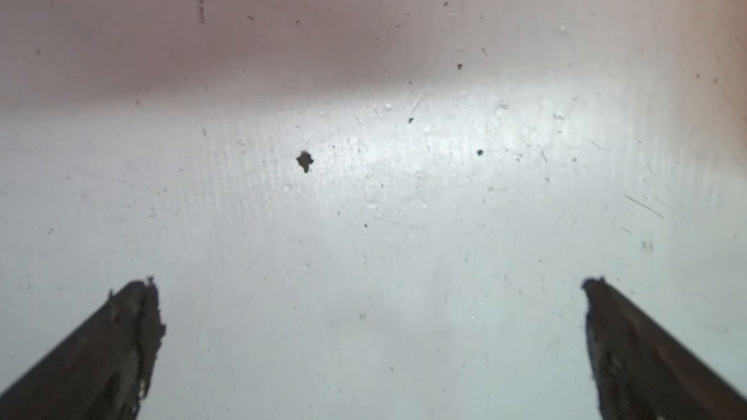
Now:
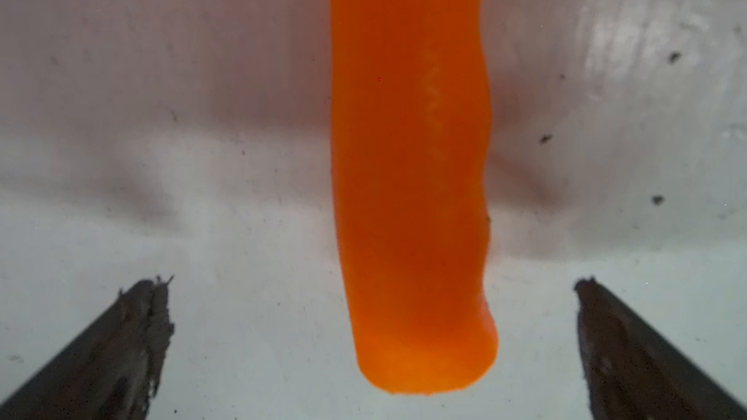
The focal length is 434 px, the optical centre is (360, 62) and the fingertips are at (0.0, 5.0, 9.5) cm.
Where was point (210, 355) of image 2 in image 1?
[211, 345]
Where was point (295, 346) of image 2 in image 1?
[275, 323]
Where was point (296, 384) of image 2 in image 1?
[278, 367]
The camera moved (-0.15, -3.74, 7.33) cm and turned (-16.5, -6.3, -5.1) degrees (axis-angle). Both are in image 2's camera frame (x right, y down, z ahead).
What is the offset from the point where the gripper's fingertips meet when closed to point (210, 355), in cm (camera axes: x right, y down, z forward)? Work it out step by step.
In image 1: (211, 345)
Lens distortion: small
Without the rotation = (211, 345) rotated by (16.5, 6.3, 5.1) degrees = (262, 176)
Disparity in y = 176 - 355 = -179 px
Pixels from centre = 176 - 62 = 114 px
Depth = (focal length * move down - pixels from centre * move ahead) / disparity = (434 * (-3.74) - 114 * 7.33) / (-179) = (-1623.16 - 835.62) / (-179) = -2458.78 / (-179) = 13.7 cm
Right of the camera ≈ -4.7 cm
Down from the camera ≈ 8.7 cm
From the fingertips = (right, down, depth) - fingertips = (-4.7, 8.7, 13.7) - (0.0, 5.0, 9.5) = (-4.7, 3.7, 4.2) cm
If I closed now, would that point be between the fingertips? no
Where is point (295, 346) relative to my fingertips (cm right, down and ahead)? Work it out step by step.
In image 1: (275, 323)
Lens distortion: small
Without the rotation = (275, 323) rotated by (16.5, 6.3, 5.1) degrees = (316, 167)
Disparity in y = 167 - 346 = -179 px
Pixels from centre = 167 - 62 = 105 px
Depth = (focal length * move down - pixels from centre * move ahead) / disparity = (434 * (-3.74) - 105 * 7.33) / (-179) = (-1623.16 - 769.65) / (-179) = -2392.81 / (-179) = 13.4 cm
Right of the camera ≈ -2.0 cm
Down from the camera ≈ 8.2 cm
From the fingertips = (right, down, depth) - fingertips = (-2.0, 8.2, 13.4) - (0.0, 5.0, 9.5) = (-2.0, 3.2, 3.9) cm
If I closed now, would that point be between the fingertips? no
